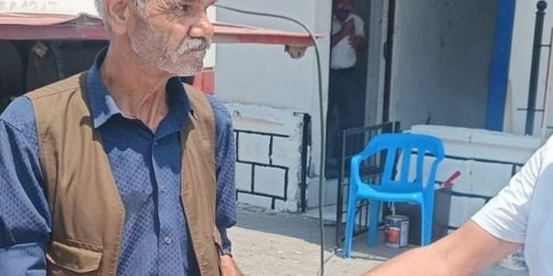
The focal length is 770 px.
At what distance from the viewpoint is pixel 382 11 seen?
7.49m

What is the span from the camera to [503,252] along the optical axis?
6.93 feet

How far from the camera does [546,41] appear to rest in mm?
5887

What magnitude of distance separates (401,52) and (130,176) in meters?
6.07

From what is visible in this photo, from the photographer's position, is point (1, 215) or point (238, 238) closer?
point (1, 215)

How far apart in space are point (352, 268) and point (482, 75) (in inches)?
172

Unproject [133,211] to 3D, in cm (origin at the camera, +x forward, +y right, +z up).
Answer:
(183, -34, -17)

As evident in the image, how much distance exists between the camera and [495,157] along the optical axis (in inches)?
225

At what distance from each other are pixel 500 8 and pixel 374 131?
1405 mm

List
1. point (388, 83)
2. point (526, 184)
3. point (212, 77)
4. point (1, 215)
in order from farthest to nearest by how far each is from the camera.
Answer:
point (388, 83) > point (212, 77) > point (526, 184) > point (1, 215)

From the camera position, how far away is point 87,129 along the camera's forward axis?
5.94 ft

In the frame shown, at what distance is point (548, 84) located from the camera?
5.28 m

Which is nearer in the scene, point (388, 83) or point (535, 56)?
point (535, 56)

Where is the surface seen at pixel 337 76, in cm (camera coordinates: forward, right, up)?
(740, 58, 59)

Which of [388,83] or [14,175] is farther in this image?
[388,83]

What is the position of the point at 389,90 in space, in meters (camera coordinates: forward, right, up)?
(7.66, 1.11, 0.46)

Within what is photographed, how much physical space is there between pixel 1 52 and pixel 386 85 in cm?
475

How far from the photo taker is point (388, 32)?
24.7 feet

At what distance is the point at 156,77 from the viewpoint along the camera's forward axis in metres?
1.89

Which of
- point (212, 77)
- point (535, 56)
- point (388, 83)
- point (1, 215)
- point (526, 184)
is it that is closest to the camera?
point (1, 215)

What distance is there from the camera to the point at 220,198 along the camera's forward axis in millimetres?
2108

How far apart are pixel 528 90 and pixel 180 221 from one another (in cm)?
461

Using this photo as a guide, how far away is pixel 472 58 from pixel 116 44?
749cm
